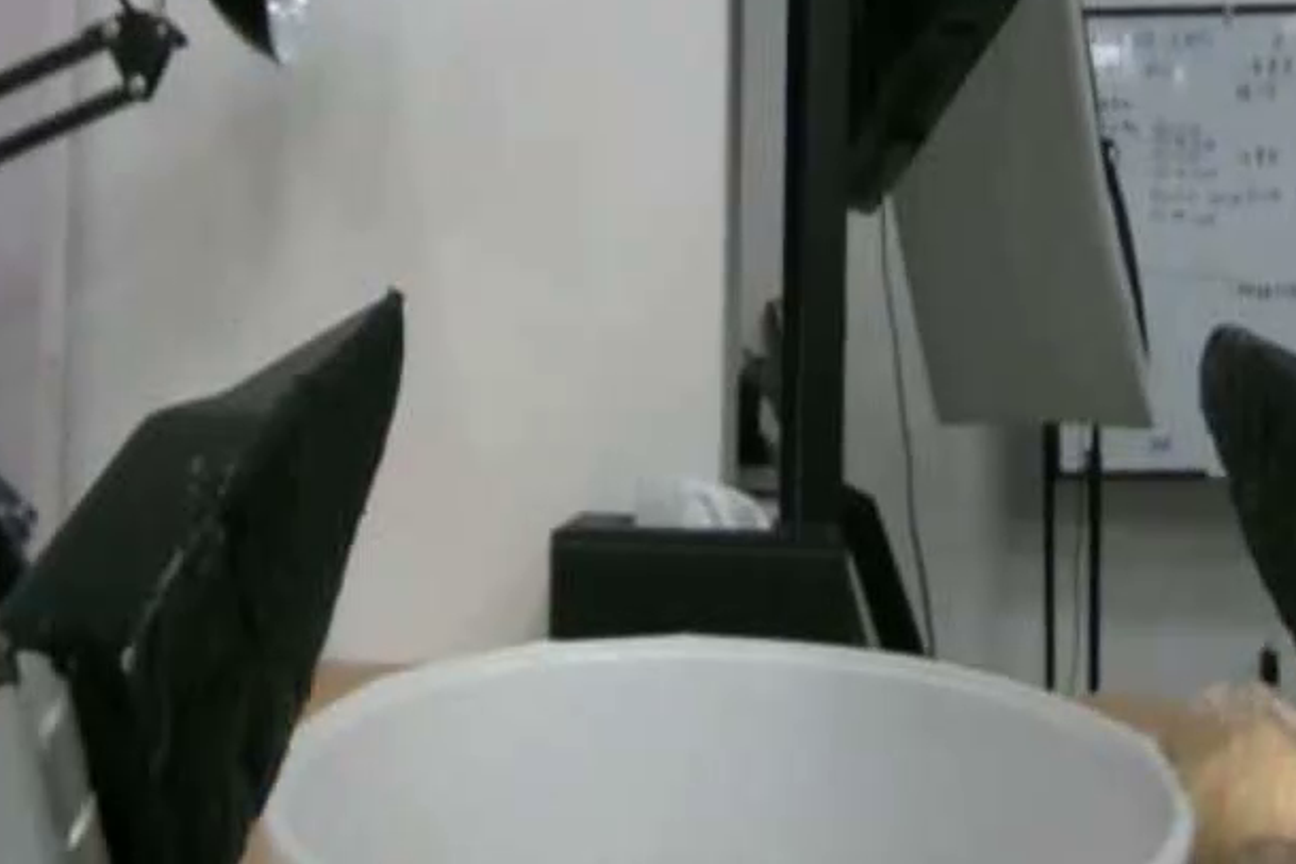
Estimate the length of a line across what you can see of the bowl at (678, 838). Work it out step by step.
Actual size ≈ 20.2 cm
Opposite edges: (269, 845), (1192, 830)
Size in pixels = √((1192 − 269)² + (845 − 830)²) = 923 px
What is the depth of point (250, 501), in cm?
9.4
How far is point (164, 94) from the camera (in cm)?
83.2
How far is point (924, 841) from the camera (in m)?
0.34
